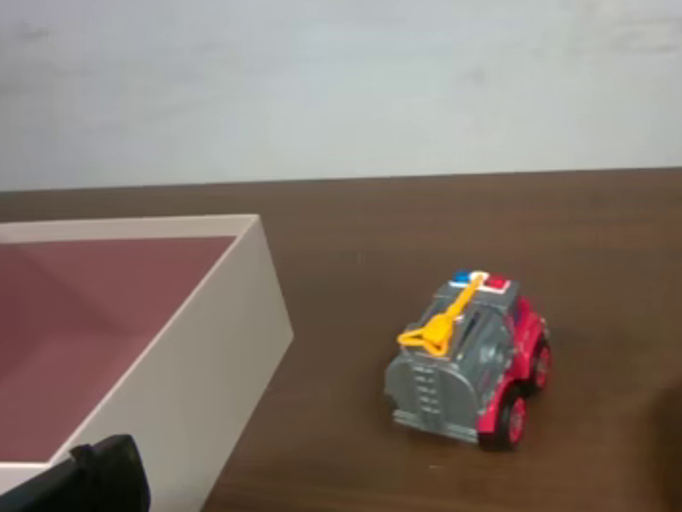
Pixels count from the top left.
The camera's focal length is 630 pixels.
Depth of point x=337, y=429 from the viewer? No need to be exact. -> 35 cm
depth of point x=145, y=169
No need to be exact. -> 74 cm
how much further is point x=310, y=45 than point x=163, y=497 from the cam
No need to be exact. -> 31 cm
Next: point x=628, y=292 or point x=646, y=499, which is closer to the camera? -> point x=646, y=499
